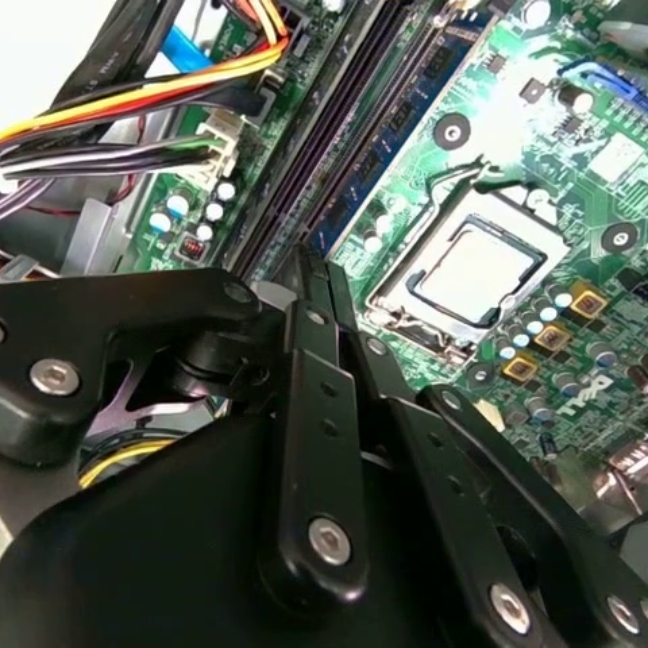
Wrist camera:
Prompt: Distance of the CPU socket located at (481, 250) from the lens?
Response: I'd estimate 193 mm.

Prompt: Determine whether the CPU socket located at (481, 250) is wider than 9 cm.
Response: No

